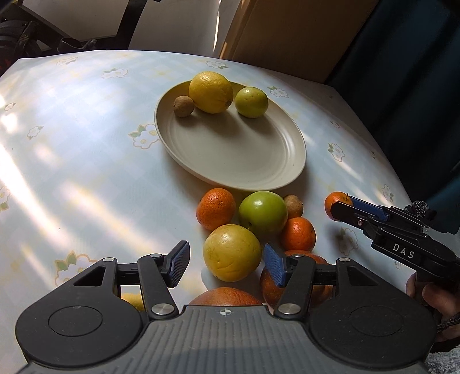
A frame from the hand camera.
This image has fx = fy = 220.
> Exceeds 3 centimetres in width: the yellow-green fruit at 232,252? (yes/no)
yes
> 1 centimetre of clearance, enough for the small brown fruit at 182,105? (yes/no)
no
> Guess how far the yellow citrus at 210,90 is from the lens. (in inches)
~9.4 inches
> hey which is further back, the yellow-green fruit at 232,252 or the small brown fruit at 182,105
the small brown fruit
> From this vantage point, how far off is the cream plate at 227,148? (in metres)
~0.257 metres
